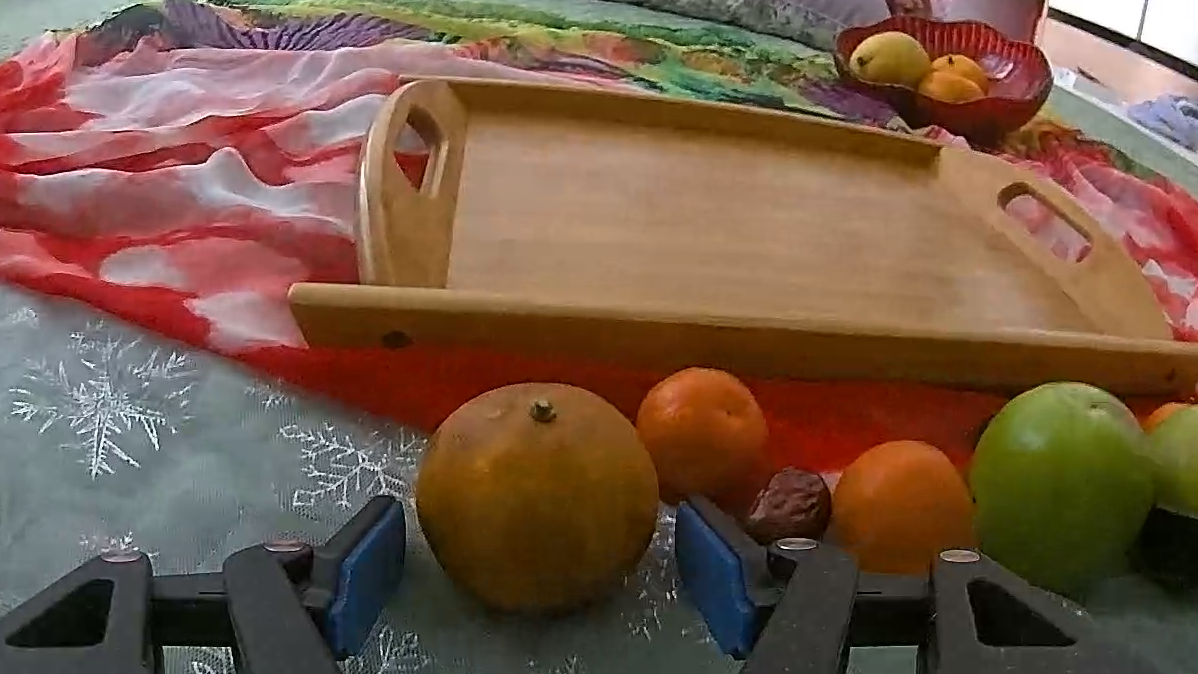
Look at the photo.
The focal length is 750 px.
If a robot used the large dull-orange citrus near x=537, y=497's position as its estimate of where the wrinkled brown date near x=792, y=502 is, which way would that estimate be off in the image, right or left?
Answer: Left.
Scanning the photo from the right edge inward, does the wrinkled brown date near x=792, y=502 show up earlier than the large dull-orange citrus near x=537, y=497?
Answer: Yes.
